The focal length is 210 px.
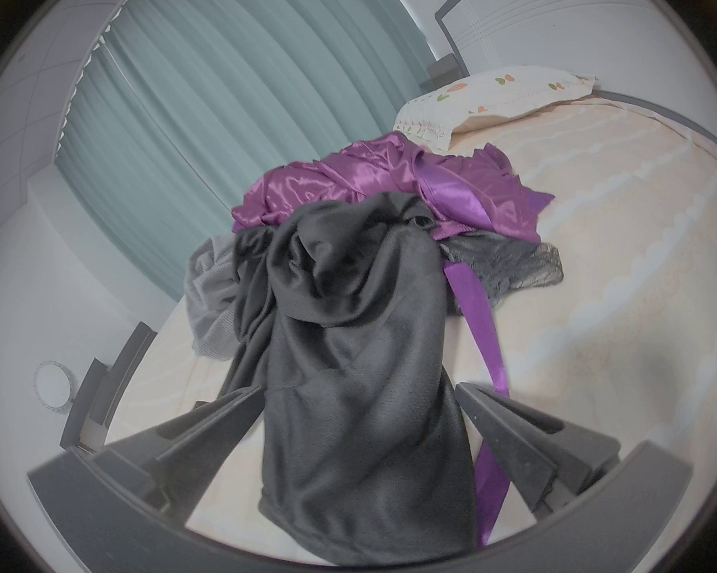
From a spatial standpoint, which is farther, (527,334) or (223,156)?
(223,156)

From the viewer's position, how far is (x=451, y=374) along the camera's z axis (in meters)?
0.102

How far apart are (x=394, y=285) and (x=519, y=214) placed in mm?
115

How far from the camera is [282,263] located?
0.514ft

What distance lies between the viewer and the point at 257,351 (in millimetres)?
175

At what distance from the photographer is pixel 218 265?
9.40 inches

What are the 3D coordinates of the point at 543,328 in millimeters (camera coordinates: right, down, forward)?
(99, 22, 87)

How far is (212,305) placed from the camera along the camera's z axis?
229mm

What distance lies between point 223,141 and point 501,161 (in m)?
1.565

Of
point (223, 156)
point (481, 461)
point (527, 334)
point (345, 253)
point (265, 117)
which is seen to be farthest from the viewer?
point (223, 156)

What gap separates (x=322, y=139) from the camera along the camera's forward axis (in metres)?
1.091

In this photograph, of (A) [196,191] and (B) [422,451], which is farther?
(A) [196,191]

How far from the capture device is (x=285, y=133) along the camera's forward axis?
3.434 feet

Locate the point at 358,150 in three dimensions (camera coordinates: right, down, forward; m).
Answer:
(0.001, -0.159, 0.216)

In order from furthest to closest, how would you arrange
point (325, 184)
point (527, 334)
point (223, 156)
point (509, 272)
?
1. point (223, 156)
2. point (325, 184)
3. point (509, 272)
4. point (527, 334)

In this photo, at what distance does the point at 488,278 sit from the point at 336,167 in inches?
7.82

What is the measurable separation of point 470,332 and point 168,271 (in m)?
2.661

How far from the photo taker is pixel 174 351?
0.406 meters

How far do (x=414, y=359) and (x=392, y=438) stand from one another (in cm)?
3.9

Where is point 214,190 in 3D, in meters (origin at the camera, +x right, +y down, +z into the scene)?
(-1.056, -0.710, 1.241)

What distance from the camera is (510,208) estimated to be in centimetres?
13.6

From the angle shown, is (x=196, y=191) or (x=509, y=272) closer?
(x=509, y=272)

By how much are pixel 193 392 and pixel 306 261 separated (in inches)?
10.60
